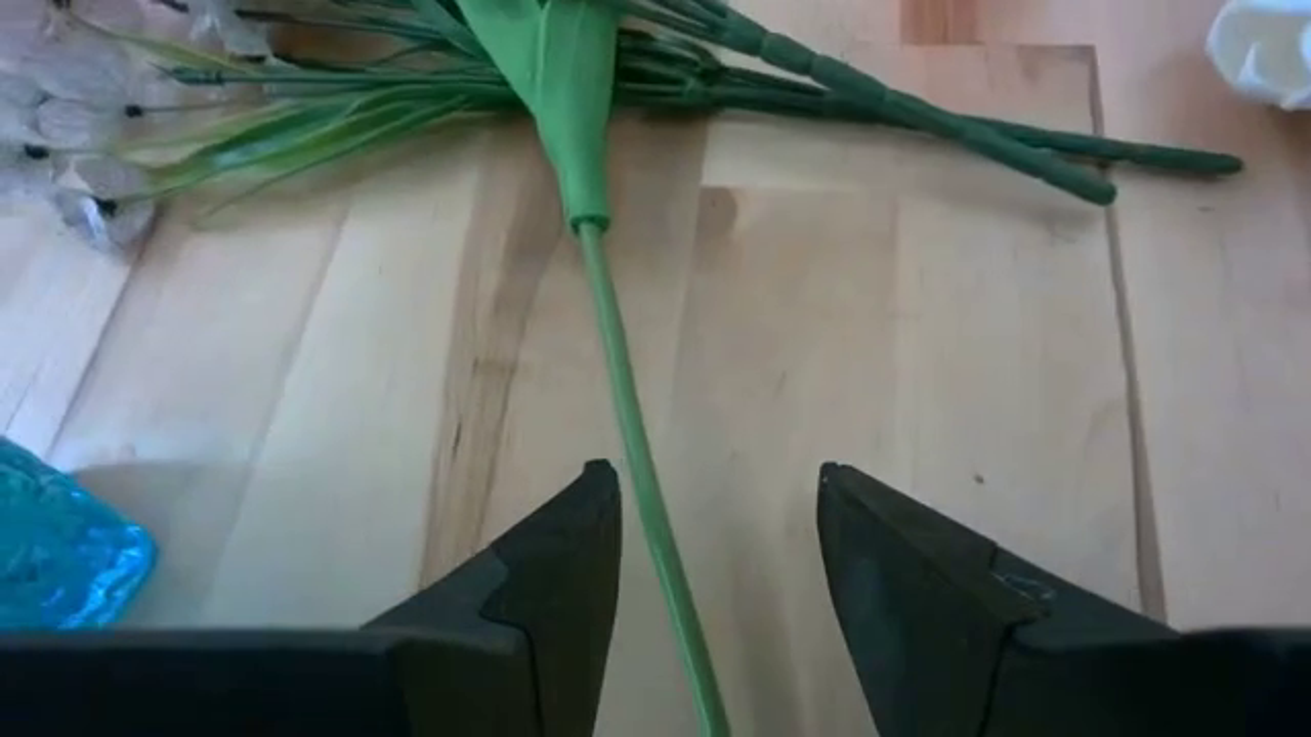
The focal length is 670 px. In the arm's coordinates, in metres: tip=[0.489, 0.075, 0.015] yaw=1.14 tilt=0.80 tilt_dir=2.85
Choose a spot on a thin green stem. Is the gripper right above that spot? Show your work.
Thin green stem: at (627, 441)
Going straight down, the gripper lands at: (727, 512)
Error right in the image ≈ -0.018 m
Error up in the image ≈ 0.014 m
Image right, in the arm's axes = (cos(yaw), sin(yaw)) = (cos(1.14), sin(1.14)) = (0.418, 0.909)
Image up, in the arm's axes = (-sin(yaw), cos(yaw)) = (-0.909, 0.418)
Move = error right × image right + error up × image up = -0.018 × (0.418, 0.909) + 0.014 × (-0.909, 0.418) = (-0.020, -0.011) m
Goal = tip + move = (0.489, 0.075) + (-0.020, -0.011) = (0.469, 0.064) m
Distance to move = √((-0.020)² + (-0.011)²) = 0.023 m
Lined up (within 0.02 m)? 0.023 ≥ 0.02, so no
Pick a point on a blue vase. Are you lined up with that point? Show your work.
Blue vase: at (60, 564)
Going straight down, the gripper lands at: (727, 512)
Error right in the image ≈ -0.115 m
Error up in the image ≈ -0.011 m
Image right, in the arm's axes = (cos(yaw), sin(yaw)) = (cos(1.14), sin(1.14)) = (0.418, 0.909)
Image up, in the arm's axes = (-sin(yaw), cos(yaw)) = (-0.909, 0.418)
Move = error right × image right + error up × image up = -0.115 × (0.418, 0.909) + (-0.011) × (-0.909, 0.418) = (-0.038, -0.109) m
Goal = tip + move = (0.489, 0.075) + (-0.038, -0.109) = (0.451, -0.034) m
Distance to move = √((-0.038)² + (-0.109)²) = 0.115 m
Lined up (within 0.02 m)? 0.115 ≥ 0.02, so no
